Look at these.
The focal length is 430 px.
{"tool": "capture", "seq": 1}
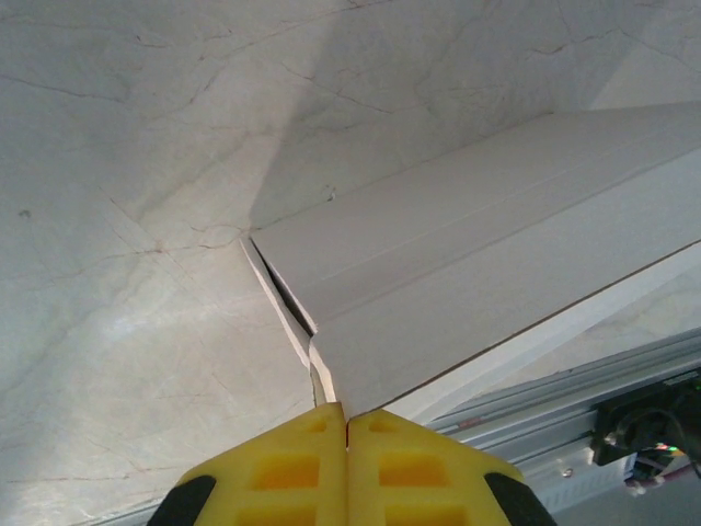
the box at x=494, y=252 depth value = 12 cm
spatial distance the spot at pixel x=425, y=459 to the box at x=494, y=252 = 6 cm
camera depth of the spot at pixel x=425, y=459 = 7 cm
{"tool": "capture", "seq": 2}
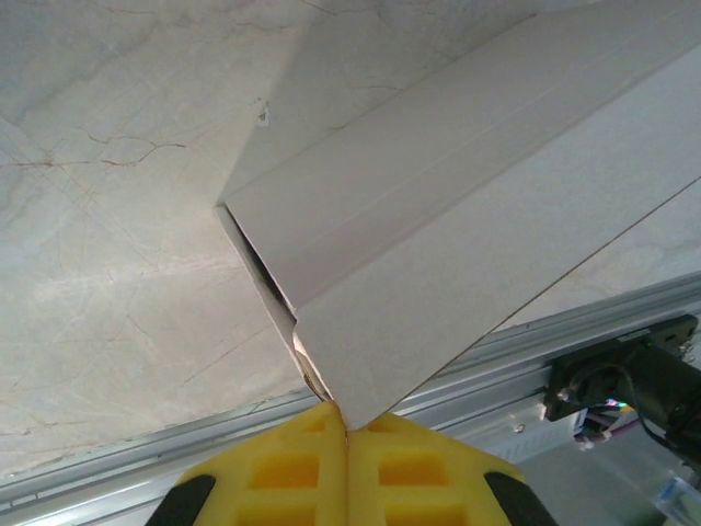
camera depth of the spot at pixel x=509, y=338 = 34 cm
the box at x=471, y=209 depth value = 10 cm
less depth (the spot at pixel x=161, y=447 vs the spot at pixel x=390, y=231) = the spot at pixel x=390, y=231
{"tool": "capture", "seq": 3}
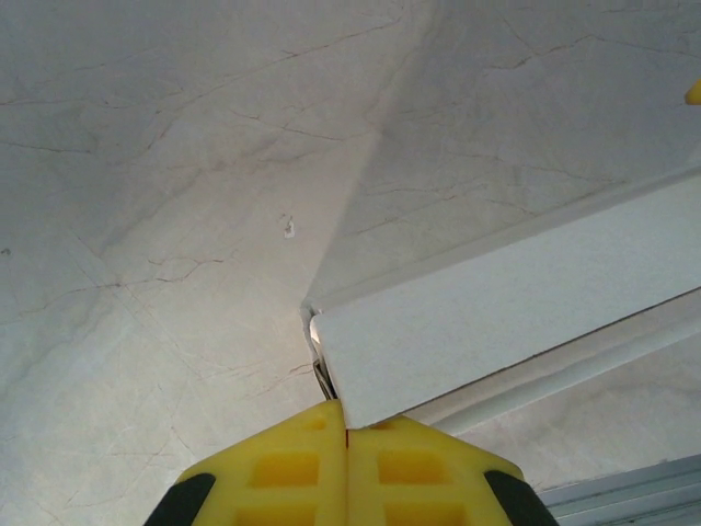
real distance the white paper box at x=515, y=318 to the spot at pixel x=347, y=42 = 19 cm
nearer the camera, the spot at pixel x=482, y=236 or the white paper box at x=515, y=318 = the white paper box at x=515, y=318
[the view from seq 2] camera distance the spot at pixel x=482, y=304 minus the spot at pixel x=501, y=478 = 3 cm
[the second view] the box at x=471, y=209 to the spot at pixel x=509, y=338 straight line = 27 cm
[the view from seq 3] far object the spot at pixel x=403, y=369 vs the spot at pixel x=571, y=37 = the spot at pixel x=571, y=37
